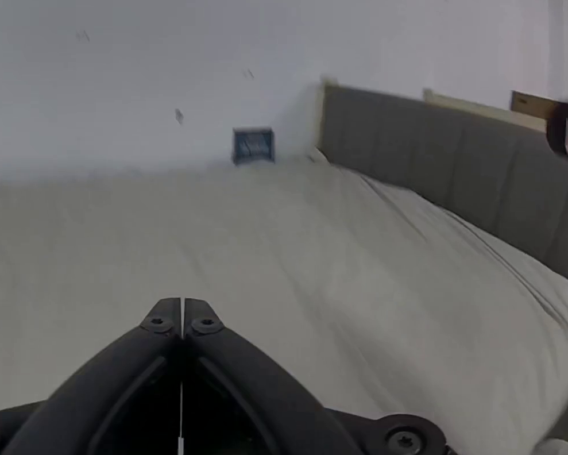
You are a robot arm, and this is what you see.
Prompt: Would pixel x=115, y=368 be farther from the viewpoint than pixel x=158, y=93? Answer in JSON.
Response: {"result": false}

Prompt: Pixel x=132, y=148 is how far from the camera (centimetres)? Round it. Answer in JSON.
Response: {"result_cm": 103}

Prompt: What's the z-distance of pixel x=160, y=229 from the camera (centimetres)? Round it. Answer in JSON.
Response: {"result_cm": 69}

